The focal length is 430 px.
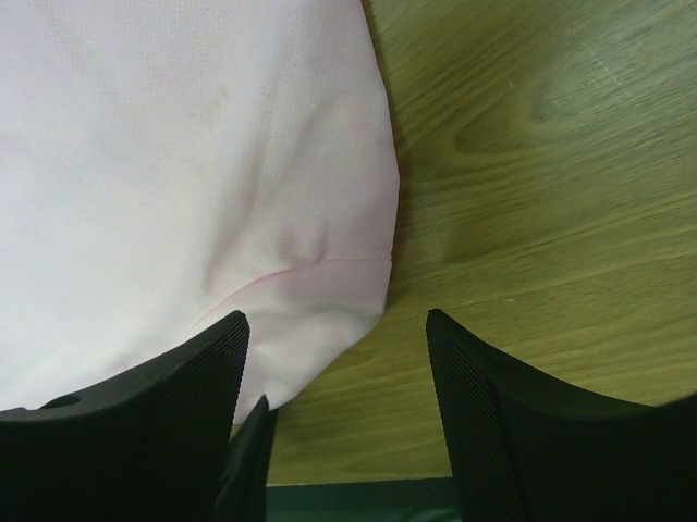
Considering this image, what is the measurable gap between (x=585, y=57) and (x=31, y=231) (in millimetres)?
244

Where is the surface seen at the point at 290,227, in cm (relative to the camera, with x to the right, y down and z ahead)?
(-2.3, -1.4, 16.6)

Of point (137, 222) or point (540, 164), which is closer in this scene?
point (540, 164)

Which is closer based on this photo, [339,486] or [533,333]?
[533,333]

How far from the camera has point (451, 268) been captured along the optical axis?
0.548ft

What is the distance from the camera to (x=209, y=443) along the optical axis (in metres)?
0.110

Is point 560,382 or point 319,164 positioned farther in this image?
point 319,164

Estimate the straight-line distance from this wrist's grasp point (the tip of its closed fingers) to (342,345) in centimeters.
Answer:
4.5

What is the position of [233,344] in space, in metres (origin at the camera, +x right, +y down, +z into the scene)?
(-0.036, 0.025, 0.132)

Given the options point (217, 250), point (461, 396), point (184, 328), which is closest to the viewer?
point (461, 396)

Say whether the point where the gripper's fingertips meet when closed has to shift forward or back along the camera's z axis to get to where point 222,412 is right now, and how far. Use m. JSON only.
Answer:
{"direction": "back", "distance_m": 0.028}

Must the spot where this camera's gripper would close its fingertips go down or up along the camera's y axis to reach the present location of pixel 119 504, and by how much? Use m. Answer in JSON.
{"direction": "down", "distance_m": 0.021}

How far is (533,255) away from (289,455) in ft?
0.720

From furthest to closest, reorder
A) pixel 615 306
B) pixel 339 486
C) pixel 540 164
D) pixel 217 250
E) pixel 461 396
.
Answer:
pixel 339 486 → pixel 217 250 → pixel 615 306 → pixel 540 164 → pixel 461 396

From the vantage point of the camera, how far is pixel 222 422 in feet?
0.396

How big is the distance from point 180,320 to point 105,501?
16.3cm

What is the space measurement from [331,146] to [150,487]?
0.358 feet

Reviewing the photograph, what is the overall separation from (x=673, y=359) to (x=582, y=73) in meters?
0.122

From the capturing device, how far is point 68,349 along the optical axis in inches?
10.75

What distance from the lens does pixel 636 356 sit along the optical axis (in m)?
0.172

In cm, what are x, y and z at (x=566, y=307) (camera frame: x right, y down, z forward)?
(8.4, 1.7, 16.5)

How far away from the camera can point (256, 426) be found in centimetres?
22.5

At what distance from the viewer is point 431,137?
13.8 centimetres

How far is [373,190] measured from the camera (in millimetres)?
152

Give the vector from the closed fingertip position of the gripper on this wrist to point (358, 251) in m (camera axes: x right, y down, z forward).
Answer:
(0.008, -0.024, 0.018)

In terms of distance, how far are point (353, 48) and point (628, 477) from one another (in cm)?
12.0

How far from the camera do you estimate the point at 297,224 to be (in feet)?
0.541
